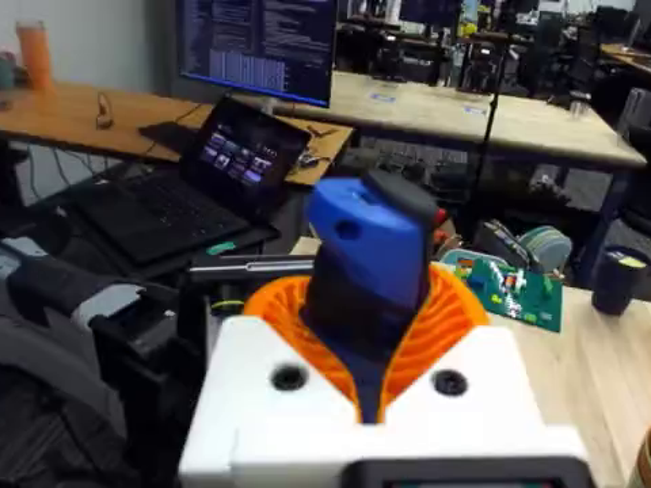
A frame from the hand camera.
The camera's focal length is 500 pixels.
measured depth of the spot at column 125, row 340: 39 cm
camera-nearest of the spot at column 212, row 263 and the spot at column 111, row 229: The spot at column 212, row 263
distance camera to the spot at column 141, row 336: 39 cm
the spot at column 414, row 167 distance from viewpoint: 302 cm
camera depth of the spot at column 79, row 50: 263 cm
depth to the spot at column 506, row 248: 109 cm
